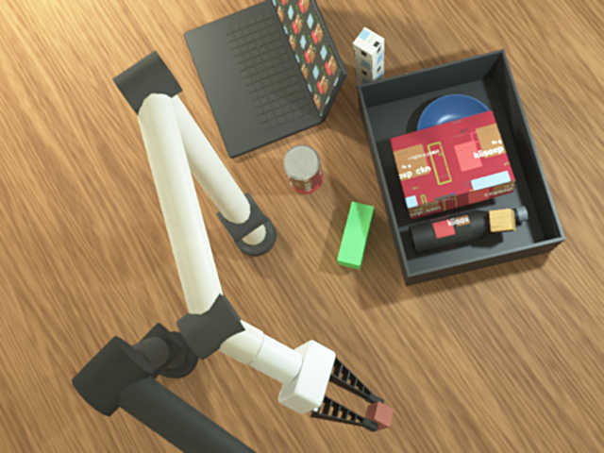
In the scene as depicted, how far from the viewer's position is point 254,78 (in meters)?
1.629

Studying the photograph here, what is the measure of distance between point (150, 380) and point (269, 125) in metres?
0.772

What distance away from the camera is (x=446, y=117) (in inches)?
61.82

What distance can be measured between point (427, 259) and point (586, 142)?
16.31 inches

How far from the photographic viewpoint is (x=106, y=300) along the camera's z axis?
155.9cm

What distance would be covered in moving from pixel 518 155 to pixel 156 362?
852 millimetres

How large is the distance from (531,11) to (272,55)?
0.574m

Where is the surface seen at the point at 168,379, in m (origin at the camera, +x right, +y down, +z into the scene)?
(-0.272, 0.312, 1.508)

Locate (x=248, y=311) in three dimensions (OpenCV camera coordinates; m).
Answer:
(-0.110, 0.176, 1.524)

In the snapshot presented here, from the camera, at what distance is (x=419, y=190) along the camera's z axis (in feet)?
4.687

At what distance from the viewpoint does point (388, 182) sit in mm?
1555

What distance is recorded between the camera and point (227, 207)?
1313 millimetres

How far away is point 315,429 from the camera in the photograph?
1458 millimetres

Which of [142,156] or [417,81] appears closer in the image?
[417,81]

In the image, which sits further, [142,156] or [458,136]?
[142,156]

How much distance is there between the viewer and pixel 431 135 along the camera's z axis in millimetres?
1463

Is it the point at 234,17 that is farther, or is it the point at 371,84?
the point at 234,17
